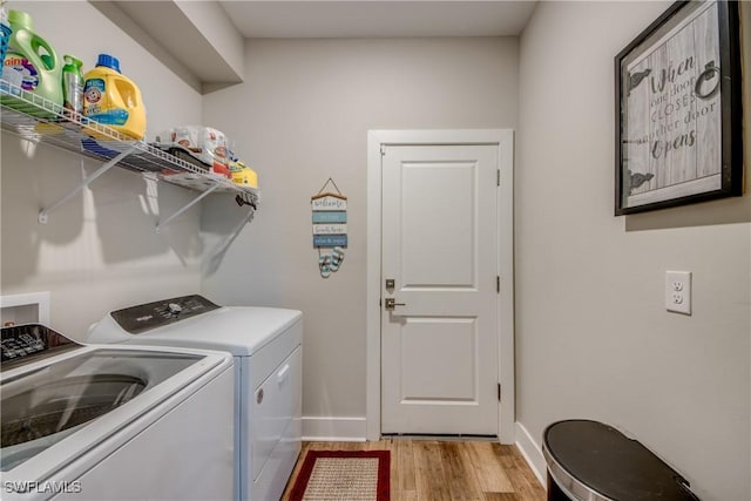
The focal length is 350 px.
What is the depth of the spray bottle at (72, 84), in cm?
106.6
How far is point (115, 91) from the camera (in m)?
1.18
